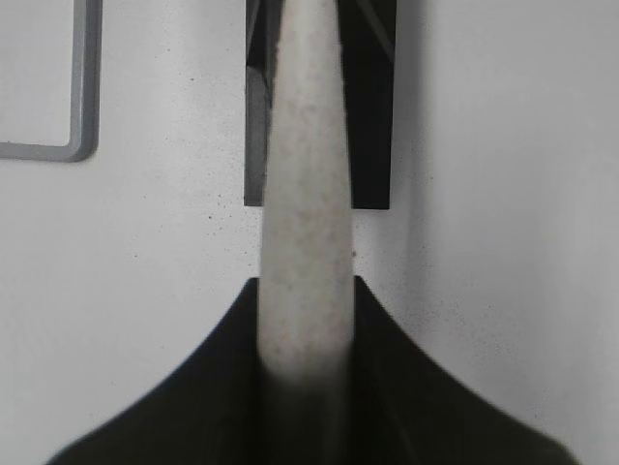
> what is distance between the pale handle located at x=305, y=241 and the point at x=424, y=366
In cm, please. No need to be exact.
3
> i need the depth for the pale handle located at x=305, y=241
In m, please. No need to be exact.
0.09
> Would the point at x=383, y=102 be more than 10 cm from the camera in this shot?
Yes
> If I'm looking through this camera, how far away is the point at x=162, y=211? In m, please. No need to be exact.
0.26
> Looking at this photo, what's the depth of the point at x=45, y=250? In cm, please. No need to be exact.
27
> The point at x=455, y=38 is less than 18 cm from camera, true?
No
